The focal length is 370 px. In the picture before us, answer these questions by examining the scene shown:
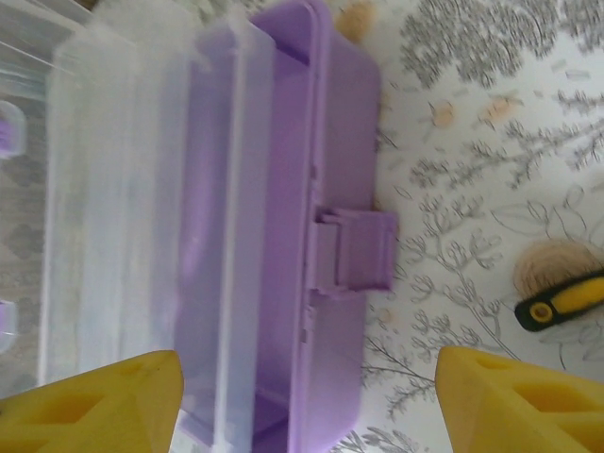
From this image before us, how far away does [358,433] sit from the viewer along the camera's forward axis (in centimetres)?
24.1

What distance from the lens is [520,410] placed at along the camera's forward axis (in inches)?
2.40

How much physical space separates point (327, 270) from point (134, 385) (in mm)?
121

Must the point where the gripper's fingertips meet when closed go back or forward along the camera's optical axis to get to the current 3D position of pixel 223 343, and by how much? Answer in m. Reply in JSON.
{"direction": "forward", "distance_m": 0.086}

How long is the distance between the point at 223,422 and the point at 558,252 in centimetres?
18.0

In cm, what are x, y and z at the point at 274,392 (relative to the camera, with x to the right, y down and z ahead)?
(-2.4, 12.9, 28.5)

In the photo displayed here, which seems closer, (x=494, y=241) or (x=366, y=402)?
(x=494, y=241)

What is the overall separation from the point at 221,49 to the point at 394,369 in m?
0.216

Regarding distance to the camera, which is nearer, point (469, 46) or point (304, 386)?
point (304, 386)

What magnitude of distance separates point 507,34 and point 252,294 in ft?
0.624

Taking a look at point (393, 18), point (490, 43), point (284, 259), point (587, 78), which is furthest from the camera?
point (284, 259)

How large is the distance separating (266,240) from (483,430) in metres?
0.240

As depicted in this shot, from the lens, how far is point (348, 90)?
0.650 feet

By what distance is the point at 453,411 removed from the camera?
0.277ft

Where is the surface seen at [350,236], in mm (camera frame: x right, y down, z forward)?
(24, 5, 197)

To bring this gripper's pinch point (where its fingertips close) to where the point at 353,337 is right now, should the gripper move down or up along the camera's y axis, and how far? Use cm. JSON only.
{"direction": "down", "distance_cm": 3.2}

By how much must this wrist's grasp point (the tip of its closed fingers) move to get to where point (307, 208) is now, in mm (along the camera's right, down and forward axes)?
(0, -44, 86)

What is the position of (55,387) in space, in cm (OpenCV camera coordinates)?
(-4.9, 3.1, 7.1)

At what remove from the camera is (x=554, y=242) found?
0.175 m

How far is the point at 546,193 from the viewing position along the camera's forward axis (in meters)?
0.177

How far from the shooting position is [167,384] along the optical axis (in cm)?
8.5

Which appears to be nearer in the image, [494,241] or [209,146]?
[494,241]

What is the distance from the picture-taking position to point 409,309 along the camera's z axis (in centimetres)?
22.1

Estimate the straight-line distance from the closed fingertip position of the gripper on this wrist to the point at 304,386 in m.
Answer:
0.097

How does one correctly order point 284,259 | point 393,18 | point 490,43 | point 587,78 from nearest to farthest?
1. point 587,78
2. point 490,43
3. point 393,18
4. point 284,259

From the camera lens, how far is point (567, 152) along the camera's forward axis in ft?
0.564

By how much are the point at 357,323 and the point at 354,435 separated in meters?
0.080
